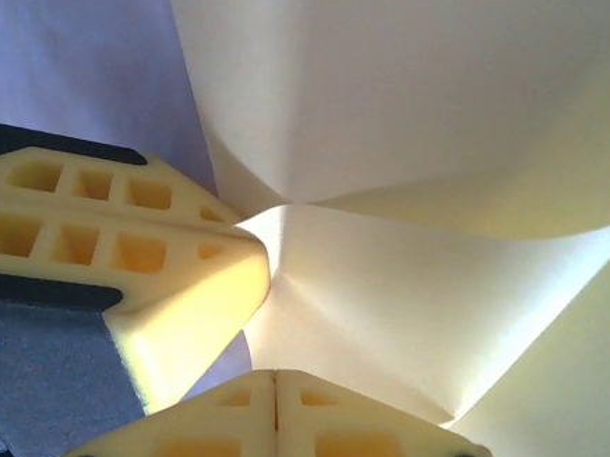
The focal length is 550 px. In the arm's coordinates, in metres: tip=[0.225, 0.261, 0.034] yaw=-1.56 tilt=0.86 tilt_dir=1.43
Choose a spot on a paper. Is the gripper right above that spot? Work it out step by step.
Paper: pixel (426, 46)
Going straight down, the gripper lands at: (368, 343)
Offset right in the image ≈ 0.008 m
Offset up in the image ≈ 0.057 m
Image right, in the arm's axes = (cos(yaw), sin(yaw)) = (cos(-1.56), sin(-1.56)) = (0.011, -1.000)
Image up, in the arm's axes = (-sin(yaw), cos(yaw)) = (1.000, 0.011)
Move = offset right × image right + offset up × image up = 0.008 × (0.011, -1.000) + 0.057 × (1.000, 0.011) = (0.057, -0.007) m
Target = tip + move = (0.225, 0.261) + (0.057, -0.007) = (0.282, 0.254) m
Distance to move = √(0.057² + (-0.007)²) = 0.057 m
Lined up (within 0.02 m)? 0.057 ≥ 0.02, so no
